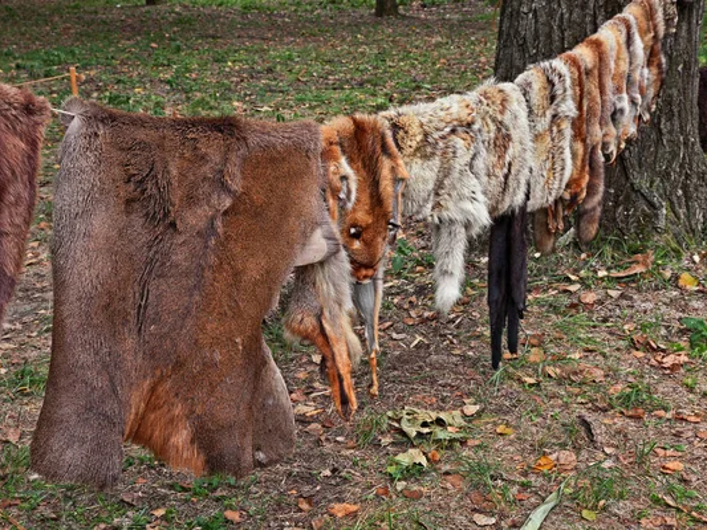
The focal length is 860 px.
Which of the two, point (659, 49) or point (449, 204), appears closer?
point (449, 204)

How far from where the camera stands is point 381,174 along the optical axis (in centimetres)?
286

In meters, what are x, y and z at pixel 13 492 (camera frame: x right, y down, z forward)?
(-1.48, 0.99, 3.76)

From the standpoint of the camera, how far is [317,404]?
175 inches

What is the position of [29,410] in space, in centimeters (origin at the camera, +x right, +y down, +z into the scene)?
(-165, 74, 440)

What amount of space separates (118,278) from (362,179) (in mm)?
868

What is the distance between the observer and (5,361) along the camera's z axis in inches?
193

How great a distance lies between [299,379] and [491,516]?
1510mm

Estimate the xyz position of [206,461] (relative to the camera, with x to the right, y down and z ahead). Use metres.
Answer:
(-0.44, 0.59, 2.60)

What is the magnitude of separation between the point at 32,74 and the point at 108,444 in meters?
9.51

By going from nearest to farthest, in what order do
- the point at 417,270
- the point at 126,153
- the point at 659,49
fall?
the point at 126,153, the point at 659,49, the point at 417,270

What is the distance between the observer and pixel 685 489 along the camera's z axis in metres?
3.54

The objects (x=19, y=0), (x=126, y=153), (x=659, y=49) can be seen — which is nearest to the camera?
(x=126, y=153)

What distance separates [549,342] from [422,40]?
32.6 feet

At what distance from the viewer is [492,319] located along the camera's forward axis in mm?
3595

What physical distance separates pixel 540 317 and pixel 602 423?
3.42 feet

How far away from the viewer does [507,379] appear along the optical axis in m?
4.41

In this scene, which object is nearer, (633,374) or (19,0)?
(633,374)

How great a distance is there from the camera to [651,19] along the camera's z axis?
4170 mm

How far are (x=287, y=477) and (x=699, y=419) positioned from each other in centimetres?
193

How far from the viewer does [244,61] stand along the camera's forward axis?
471 inches

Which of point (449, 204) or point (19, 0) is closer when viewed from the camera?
point (449, 204)

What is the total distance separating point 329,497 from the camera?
3682mm
